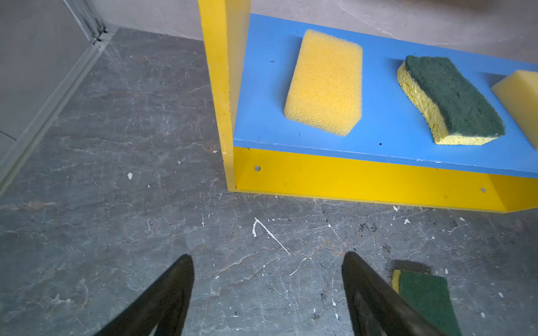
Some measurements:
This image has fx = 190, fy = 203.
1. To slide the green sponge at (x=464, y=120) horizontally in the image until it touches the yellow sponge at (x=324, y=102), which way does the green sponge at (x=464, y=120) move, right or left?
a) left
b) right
a
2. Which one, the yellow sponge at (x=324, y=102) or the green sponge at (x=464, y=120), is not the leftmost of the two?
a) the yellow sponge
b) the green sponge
b
